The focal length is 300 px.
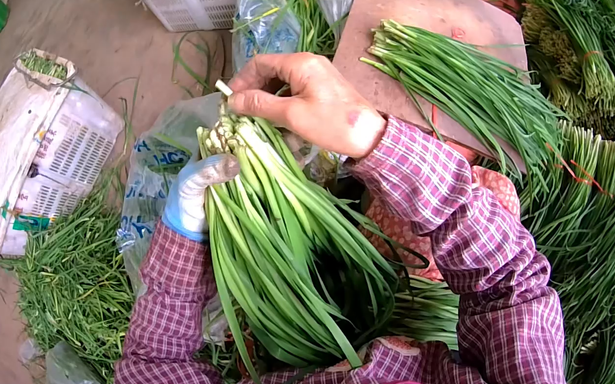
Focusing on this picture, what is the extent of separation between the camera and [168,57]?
962 millimetres

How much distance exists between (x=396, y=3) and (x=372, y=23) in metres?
0.09

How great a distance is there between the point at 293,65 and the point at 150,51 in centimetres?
109.6

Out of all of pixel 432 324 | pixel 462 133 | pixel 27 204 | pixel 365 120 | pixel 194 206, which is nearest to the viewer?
pixel 365 120

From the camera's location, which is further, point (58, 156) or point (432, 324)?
point (58, 156)

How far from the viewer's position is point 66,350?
0.60 m

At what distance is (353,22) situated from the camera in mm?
506

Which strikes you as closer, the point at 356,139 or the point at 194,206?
the point at 356,139

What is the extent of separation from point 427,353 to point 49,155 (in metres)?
0.98

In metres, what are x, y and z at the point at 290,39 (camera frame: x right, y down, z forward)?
(-0.031, -0.323, 0.576)

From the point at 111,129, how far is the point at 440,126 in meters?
0.98

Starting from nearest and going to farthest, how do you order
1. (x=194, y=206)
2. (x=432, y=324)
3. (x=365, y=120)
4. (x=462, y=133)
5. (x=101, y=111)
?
(x=365, y=120) < (x=194, y=206) < (x=432, y=324) < (x=462, y=133) < (x=101, y=111)

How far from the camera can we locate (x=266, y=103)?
21.6 cm

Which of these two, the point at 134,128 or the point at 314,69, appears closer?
the point at 314,69

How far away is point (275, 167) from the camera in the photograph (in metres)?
0.25

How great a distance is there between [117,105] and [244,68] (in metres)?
1.00

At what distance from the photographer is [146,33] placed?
100.5 centimetres

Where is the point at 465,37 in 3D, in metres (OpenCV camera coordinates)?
(0.338, -0.312, 0.500)

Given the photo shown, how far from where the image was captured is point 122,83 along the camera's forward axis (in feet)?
3.19

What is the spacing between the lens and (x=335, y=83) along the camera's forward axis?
0.683 feet

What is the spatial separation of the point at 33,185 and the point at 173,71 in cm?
62.7

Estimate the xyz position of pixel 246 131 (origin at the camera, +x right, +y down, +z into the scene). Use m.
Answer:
(-0.047, -0.048, 0.229)

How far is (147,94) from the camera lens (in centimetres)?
93.5
